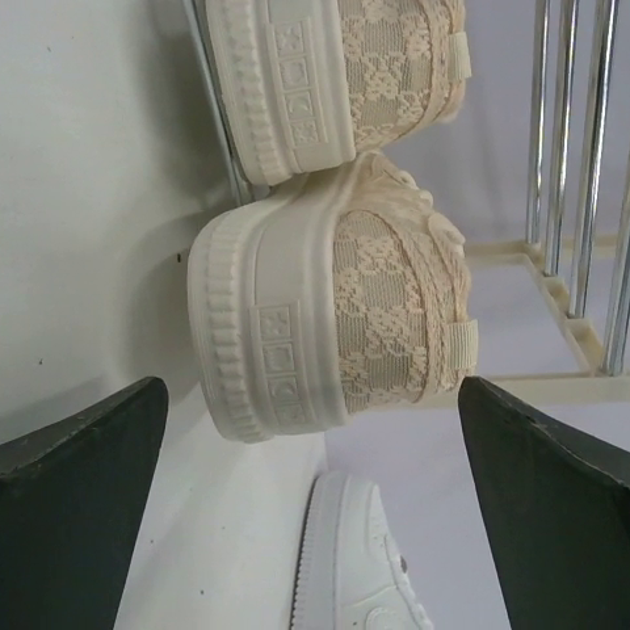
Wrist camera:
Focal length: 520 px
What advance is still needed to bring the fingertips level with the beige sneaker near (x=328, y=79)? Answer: About 96 millimetres, forward only.
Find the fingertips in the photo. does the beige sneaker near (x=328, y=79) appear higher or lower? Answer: The beige sneaker near (x=328, y=79) is higher in the photo.
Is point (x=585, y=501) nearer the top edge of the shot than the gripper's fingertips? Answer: No.
